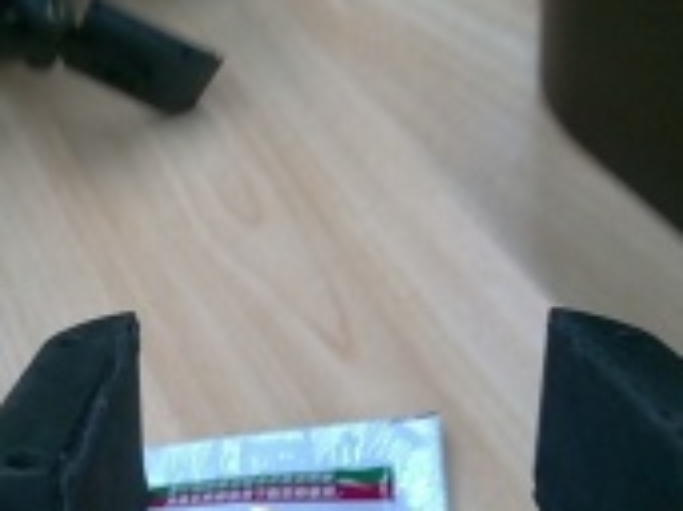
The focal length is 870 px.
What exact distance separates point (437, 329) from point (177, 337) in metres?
0.063

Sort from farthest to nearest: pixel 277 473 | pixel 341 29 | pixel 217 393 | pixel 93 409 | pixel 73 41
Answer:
pixel 341 29 → pixel 73 41 → pixel 217 393 → pixel 277 473 → pixel 93 409

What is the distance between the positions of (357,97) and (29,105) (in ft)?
0.352

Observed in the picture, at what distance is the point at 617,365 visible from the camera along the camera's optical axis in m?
0.089

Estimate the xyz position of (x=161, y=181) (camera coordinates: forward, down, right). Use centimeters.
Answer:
(24.6, -2.1, -5.1)

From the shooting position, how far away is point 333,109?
25.2 cm

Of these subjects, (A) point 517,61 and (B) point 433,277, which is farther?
(A) point 517,61

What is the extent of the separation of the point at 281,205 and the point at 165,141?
4.7 cm

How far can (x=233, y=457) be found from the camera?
0.605ft

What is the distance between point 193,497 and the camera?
179mm

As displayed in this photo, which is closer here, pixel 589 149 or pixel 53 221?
pixel 589 149

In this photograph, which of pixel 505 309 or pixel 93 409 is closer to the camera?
pixel 93 409

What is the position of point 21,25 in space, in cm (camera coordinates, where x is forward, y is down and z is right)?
(21.9, -5.8, -8.2)

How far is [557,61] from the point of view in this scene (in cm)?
21.6

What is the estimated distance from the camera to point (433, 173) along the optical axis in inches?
9.08

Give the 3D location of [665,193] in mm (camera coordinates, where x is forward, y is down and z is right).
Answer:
(202, -14, 72)

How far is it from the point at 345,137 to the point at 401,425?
9.2cm

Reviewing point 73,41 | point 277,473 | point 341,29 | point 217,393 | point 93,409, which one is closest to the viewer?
point 93,409

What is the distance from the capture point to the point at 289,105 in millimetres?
255

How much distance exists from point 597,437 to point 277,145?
0.557ft

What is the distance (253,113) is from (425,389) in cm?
10.5

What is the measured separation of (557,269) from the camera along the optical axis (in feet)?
0.676

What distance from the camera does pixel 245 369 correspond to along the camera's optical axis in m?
0.204
